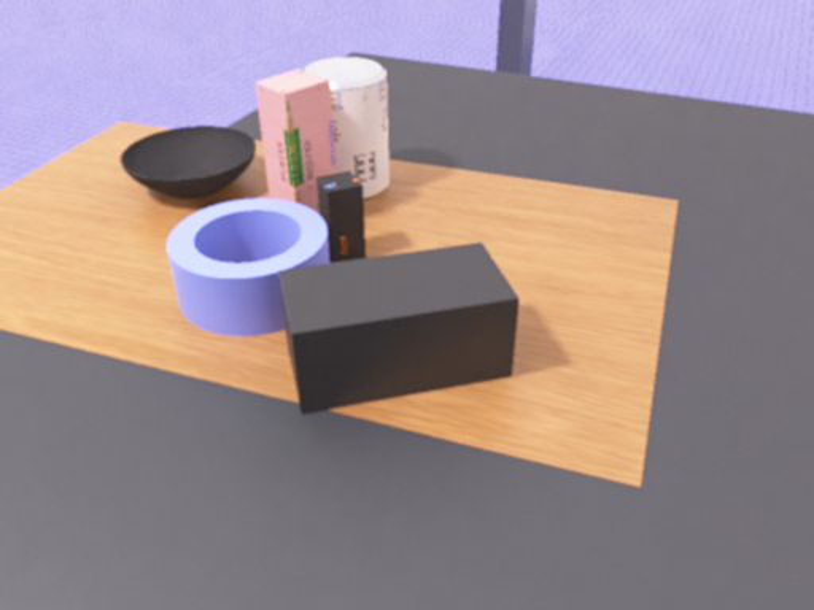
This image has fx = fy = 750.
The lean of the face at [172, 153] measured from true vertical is 46°.
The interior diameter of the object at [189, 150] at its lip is 118mm.
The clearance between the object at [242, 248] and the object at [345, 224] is 8mm.
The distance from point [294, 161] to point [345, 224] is 68mm.
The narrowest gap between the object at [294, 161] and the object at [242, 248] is 25mm.
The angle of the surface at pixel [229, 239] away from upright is 0°.
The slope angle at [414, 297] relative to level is 0°.
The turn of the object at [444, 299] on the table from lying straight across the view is 14°.
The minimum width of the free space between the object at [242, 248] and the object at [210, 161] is 81mm.
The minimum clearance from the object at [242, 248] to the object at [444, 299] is 20mm.
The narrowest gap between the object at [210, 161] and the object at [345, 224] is 118mm.
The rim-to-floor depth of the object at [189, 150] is 32mm.
